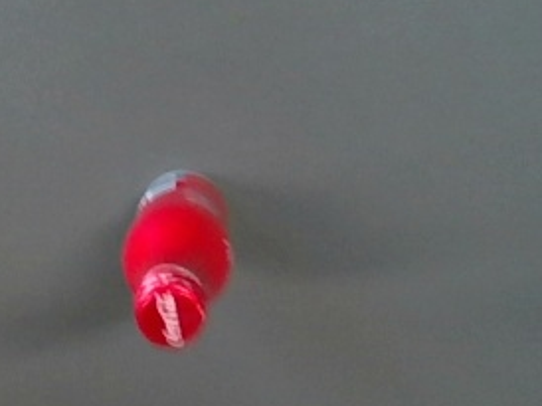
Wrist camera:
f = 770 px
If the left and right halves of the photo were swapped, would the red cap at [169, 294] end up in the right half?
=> Yes
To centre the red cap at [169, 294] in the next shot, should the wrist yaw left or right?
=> Left
